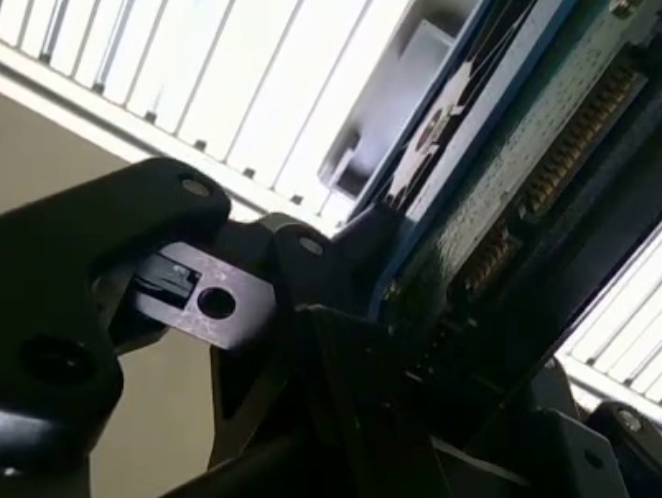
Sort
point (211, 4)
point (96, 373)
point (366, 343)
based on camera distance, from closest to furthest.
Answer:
point (96, 373) < point (366, 343) < point (211, 4)

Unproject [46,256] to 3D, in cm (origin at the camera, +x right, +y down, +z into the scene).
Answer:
(-3.6, 0.1, 8.6)

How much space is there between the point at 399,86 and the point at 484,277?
355 mm

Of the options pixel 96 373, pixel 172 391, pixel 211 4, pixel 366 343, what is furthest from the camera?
pixel 172 391

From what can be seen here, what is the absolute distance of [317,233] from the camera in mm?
129

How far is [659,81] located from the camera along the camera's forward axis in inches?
3.66

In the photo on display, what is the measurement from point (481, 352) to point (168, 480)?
2081mm

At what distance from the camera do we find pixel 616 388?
20.78 inches

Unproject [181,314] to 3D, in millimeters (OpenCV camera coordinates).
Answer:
(-24, 11, 109)

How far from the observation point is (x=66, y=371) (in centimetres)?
7.6

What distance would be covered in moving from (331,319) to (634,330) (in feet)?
1.565

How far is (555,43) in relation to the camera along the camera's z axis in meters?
0.116

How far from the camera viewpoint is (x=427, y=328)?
0.114 meters

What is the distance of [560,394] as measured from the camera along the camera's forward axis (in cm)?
11.9

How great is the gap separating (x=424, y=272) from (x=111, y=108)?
428mm

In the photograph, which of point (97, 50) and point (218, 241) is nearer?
point (218, 241)

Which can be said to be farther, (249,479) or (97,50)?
(97,50)

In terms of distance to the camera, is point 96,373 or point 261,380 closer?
point 96,373

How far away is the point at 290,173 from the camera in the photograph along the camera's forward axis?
1.627 feet

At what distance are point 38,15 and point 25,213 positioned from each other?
1.473 ft

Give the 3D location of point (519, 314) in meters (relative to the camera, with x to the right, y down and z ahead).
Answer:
(0.032, 0.011, 0.107)

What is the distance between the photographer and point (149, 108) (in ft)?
1.625

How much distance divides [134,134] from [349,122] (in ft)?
0.542
